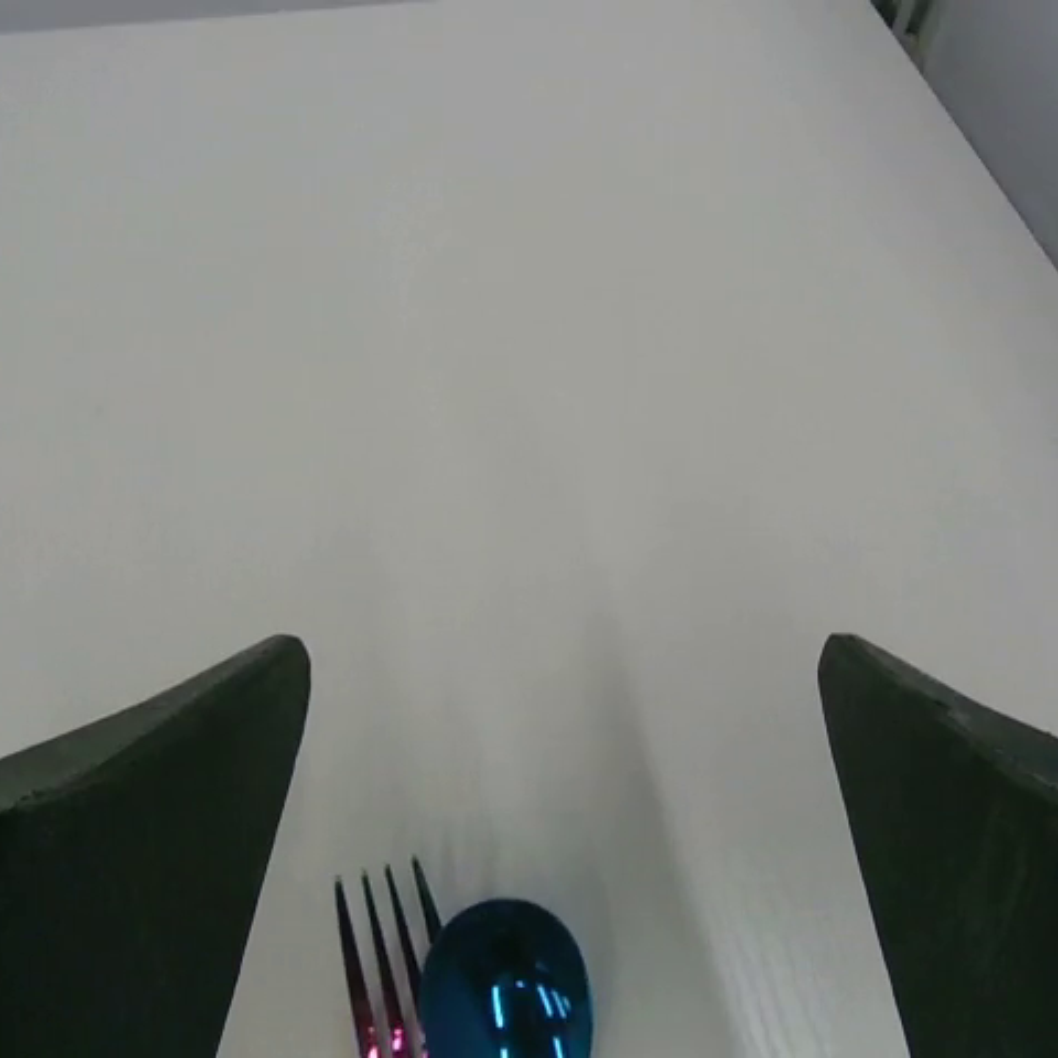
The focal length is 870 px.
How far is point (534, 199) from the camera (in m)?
0.341
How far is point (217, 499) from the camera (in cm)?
26.4
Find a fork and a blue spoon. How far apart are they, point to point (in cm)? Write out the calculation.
Fork: pixel (360, 1003), depth ≈ 19.7 cm
Blue spoon: pixel (503, 975), depth ≈ 18.5 cm
Difference across the image ≈ 3.7 cm
Depth difference = 19.7 - 18.5 = 1.2 cm
Distance = sqrt(difference across the image^2 + depth difference^2) = sqrt(3.7^2 + 1.2^2) = 3.9 cm
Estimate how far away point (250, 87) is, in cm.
36.9
